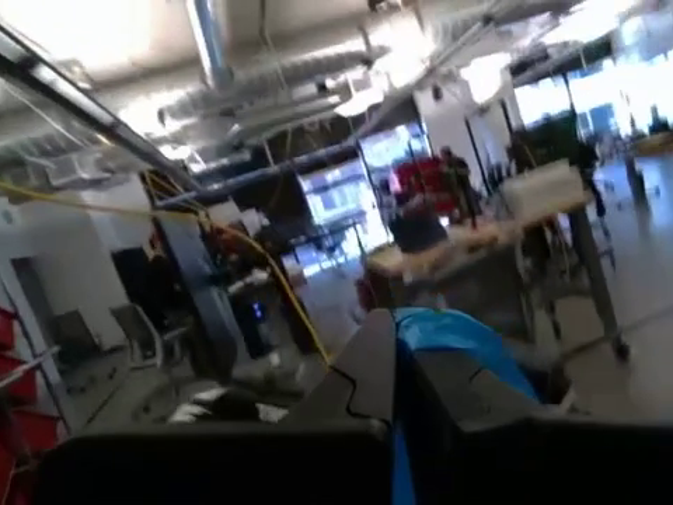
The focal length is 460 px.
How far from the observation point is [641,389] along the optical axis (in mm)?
2297

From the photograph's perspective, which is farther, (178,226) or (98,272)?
(98,272)

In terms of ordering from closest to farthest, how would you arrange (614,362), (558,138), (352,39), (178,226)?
(178,226), (614,362), (558,138), (352,39)

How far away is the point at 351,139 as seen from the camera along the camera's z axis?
204.43 inches

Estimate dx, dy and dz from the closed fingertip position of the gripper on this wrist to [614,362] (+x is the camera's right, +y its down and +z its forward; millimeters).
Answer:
(1610, 623, 2482)

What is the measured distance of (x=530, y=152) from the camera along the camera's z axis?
3.652 metres

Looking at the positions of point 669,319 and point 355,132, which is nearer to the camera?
point 669,319

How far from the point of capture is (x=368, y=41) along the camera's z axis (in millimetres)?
4391

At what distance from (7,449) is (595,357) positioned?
10.463 ft

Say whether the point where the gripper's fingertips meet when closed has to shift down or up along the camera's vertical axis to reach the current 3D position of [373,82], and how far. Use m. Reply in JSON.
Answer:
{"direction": "up", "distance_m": 1.917}

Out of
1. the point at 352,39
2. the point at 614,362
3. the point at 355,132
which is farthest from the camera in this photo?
the point at 355,132

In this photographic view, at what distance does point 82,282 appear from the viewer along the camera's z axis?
190.96 inches

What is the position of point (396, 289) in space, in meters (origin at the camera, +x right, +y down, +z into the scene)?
(0.307, 0.191, 2.340)

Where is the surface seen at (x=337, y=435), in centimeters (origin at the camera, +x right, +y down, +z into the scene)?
(0.0, 1.5, 3.7)

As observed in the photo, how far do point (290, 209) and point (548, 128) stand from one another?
8.919 feet

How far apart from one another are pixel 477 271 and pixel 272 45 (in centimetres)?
350.6

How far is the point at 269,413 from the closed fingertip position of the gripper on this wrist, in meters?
0.427

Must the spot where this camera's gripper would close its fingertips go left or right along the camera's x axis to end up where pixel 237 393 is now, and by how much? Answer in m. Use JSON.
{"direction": "left", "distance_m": 0.122}

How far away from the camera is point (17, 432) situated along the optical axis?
230.3 centimetres

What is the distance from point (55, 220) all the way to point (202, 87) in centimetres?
219.3

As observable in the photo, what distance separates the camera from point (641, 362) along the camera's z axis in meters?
2.514

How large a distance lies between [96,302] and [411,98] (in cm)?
406.3

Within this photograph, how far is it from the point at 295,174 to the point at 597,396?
3.712 metres

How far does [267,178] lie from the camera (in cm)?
514.7

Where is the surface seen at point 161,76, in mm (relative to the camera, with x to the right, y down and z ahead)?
(-1569, -1583, 4124)

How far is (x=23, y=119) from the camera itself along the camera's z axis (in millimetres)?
4058
